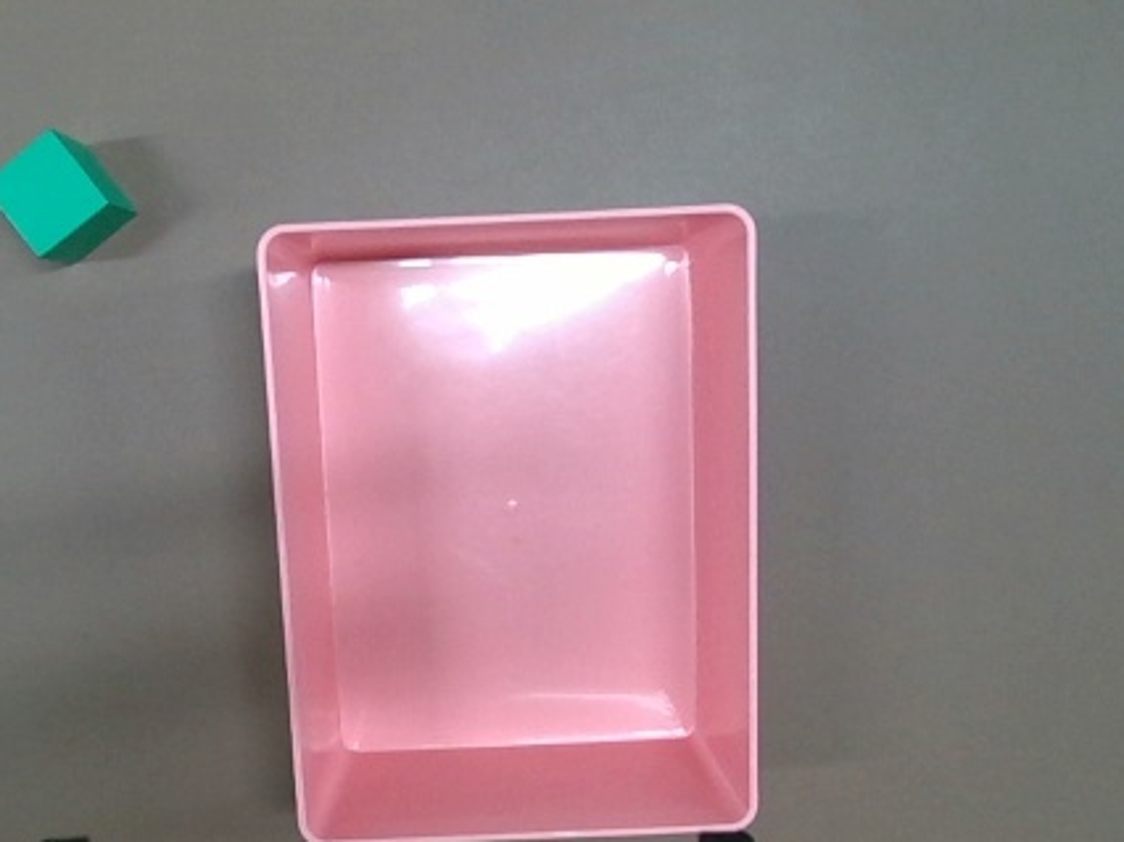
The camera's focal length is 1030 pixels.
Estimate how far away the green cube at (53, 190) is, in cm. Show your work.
Actual span ≈ 6.1 cm
Edges: (21, 151), (98, 244)
Apparent span = sqrt((98 - 21)^2 + (244 - 151)^2) = 121 px
Depth = focal length * actual span / apparent span = 1030 * 6.1 / 121 = 51.9 cm
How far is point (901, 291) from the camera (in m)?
0.59
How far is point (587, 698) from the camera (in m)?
0.62
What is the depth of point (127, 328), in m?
0.59
